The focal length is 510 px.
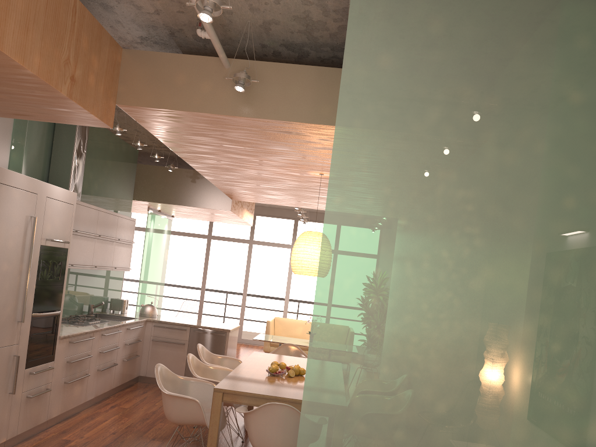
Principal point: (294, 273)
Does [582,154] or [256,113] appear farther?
[256,113]

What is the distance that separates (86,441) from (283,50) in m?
3.80

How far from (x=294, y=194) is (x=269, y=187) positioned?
44cm

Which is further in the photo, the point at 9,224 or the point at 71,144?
the point at 71,144

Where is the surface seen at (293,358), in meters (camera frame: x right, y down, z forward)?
(-0.01, 0.97, 5.82)

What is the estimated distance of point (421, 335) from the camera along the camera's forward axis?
7.95 ft

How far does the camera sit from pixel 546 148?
94.4 inches

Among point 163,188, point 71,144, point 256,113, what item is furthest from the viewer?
point 163,188

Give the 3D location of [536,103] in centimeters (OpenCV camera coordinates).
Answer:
(113, -79, 240)

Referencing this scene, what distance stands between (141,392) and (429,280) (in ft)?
17.1

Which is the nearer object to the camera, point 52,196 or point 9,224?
point 9,224

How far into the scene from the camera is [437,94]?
8.00ft

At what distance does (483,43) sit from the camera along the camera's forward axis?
2426mm

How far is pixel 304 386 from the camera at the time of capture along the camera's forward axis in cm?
246

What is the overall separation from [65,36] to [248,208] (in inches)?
253

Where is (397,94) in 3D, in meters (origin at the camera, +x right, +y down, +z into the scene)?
(0.49, -0.85, 2.45)

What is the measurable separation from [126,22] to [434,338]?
3.09 metres

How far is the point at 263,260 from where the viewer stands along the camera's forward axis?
12280 millimetres

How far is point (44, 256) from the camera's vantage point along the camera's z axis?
451 cm

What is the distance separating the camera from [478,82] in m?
2.42

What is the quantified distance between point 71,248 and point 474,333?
4.58 m

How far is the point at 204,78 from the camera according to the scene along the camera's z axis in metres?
3.60

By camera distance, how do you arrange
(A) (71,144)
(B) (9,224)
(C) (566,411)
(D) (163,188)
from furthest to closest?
(D) (163,188)
(A) (71,144)
(B) (9,224)
(C) (566,411)
